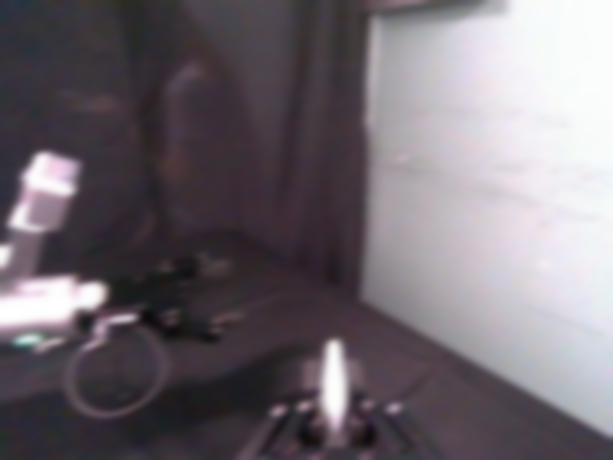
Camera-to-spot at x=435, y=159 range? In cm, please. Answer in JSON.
{"estimate_cm": 78.7}

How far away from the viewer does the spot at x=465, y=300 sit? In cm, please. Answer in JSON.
{"estimate_cm": 79.9}

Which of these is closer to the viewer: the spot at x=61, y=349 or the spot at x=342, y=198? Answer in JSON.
{"estimate": "spot at x=61, y=349"}

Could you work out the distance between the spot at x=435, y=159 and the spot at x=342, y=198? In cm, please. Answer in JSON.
{"estimate_cm": 23.6}

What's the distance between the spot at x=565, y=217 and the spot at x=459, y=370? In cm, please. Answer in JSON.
{"estimate_cm": 36.0}

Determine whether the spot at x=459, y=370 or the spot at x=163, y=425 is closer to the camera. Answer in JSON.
{"estimate": "spot at x=163, y=425"}

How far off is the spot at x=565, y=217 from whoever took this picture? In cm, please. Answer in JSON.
{"estimate_cm": 62.6}

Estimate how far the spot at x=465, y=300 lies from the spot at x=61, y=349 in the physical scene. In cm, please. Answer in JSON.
{"estimate_cm": 72.7}

